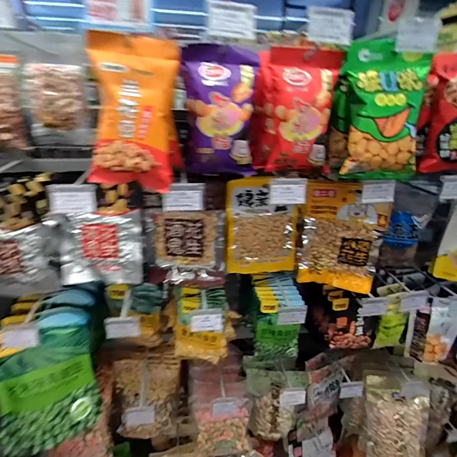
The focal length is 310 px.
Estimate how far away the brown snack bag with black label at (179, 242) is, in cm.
67.0
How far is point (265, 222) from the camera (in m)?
0.667
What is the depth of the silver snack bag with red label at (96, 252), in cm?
63.9
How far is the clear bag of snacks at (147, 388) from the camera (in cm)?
89.2
